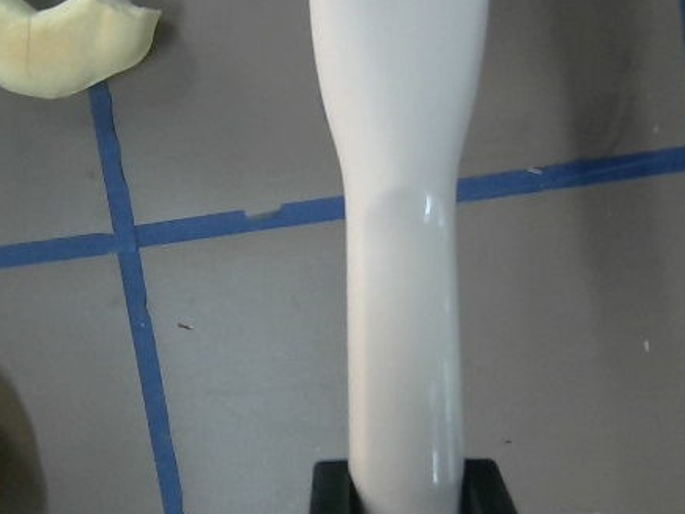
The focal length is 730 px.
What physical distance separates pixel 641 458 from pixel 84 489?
0.25 meters

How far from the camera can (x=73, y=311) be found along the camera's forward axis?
32.8 cm

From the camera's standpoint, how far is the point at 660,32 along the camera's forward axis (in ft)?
0.91

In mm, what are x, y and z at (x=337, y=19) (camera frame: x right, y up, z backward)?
(-1, 52, -159)

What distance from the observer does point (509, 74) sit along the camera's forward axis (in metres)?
0.29

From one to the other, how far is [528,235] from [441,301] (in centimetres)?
15.5

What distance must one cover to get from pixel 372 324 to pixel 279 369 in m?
0.17

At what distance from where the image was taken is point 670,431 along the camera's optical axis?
301mm

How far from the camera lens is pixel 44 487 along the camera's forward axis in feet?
1.13

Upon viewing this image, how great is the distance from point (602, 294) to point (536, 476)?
0.08m

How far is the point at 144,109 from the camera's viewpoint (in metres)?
0.31

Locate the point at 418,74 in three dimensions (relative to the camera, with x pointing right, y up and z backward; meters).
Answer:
(0.016, 0.039, -0.156)

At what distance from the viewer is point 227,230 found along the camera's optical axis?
0.31 meters

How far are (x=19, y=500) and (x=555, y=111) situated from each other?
0.30 m

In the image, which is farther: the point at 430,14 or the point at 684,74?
the point at 684,74

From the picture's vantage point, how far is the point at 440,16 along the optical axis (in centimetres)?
15.6

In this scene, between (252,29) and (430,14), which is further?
(252,29)

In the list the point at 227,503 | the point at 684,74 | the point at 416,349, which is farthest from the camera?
the point at 227,503

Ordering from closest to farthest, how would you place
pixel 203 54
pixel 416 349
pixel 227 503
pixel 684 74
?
pixel 416 349 → pixel 684 74 → pixel 203 54 → pixel 227 503

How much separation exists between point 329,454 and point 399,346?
187mm

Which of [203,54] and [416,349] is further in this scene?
[203,54]

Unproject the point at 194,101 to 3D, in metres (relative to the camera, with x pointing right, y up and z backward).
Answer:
(-0.062, 0.066, -0.307)

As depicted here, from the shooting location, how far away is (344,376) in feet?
1.04
